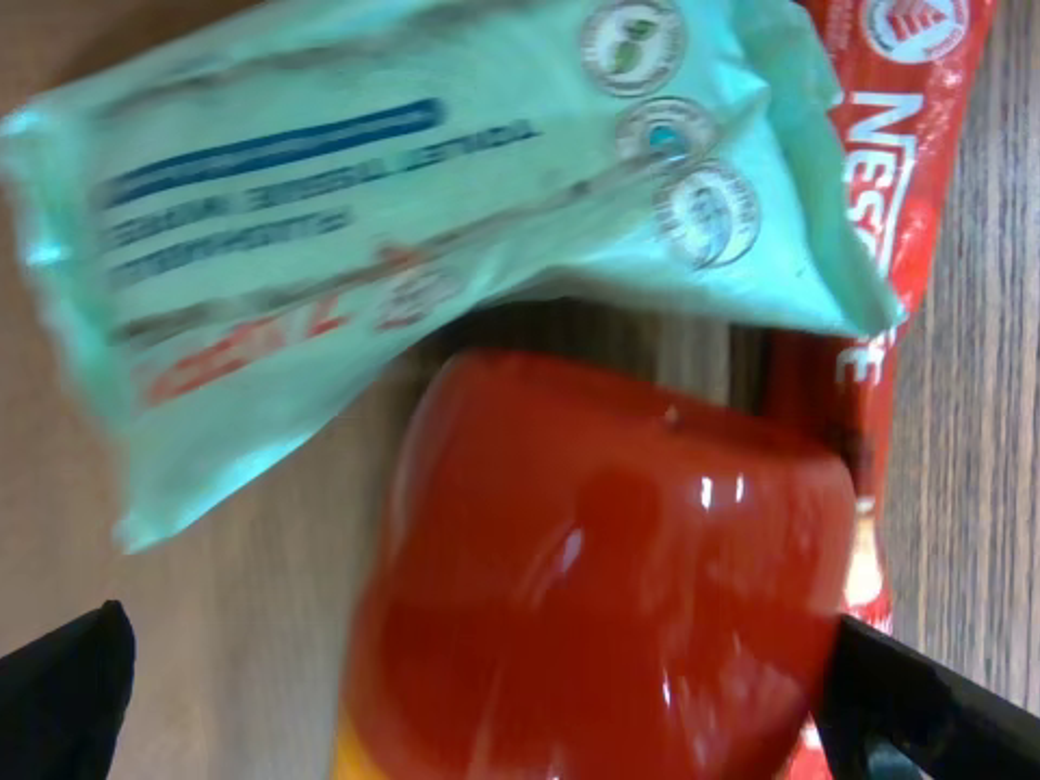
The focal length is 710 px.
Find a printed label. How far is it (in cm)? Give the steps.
Pixel: (633, 31)
Edges: (581, 48), (683, 48)
Size in pixels = 683 - 581 = 102 px
Physical size ~ 1.4 cm
Depth = focal length * physical size / size in pixels = 710 * 1.4 / 102 = 9.7 cm
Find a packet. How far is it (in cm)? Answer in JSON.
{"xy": [369, 165], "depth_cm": 9.6}
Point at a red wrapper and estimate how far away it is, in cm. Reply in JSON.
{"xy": [902, 44], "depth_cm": 10.2}
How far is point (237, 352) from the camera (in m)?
0.093
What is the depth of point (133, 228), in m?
0.097
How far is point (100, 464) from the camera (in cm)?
13.5
